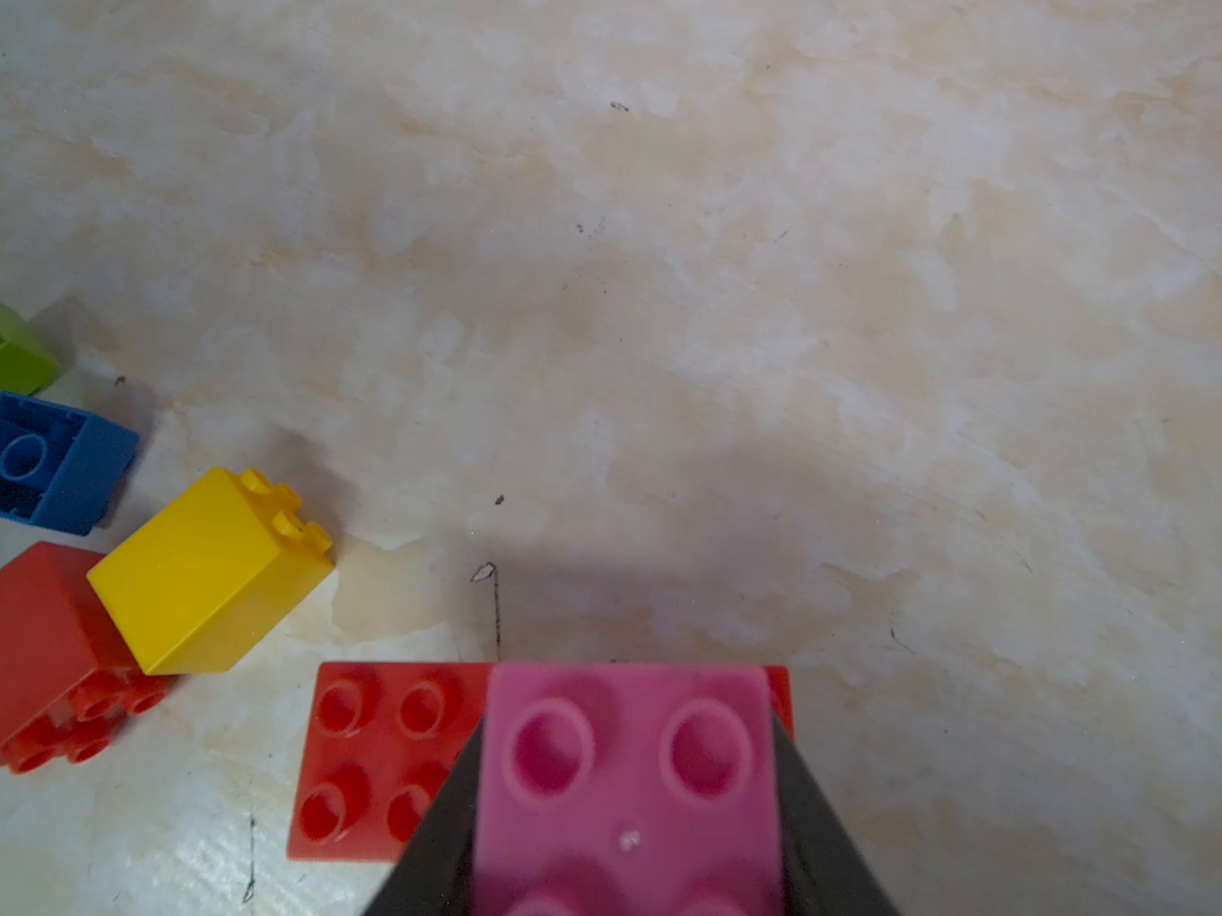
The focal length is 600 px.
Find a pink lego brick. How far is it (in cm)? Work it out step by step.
Pixel: (629, 839)
Edge pixels: (478, 806), (777, 806)
Apparent size = 777 - 478 = 299 px
True size ≈ 3.2 cm
Distance from the camera = focal length · true size / apparent size = 600 · 3.2 / 299 = 6.4 cm
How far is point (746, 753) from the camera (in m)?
0.07
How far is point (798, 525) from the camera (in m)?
0.19
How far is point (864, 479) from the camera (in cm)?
19.4
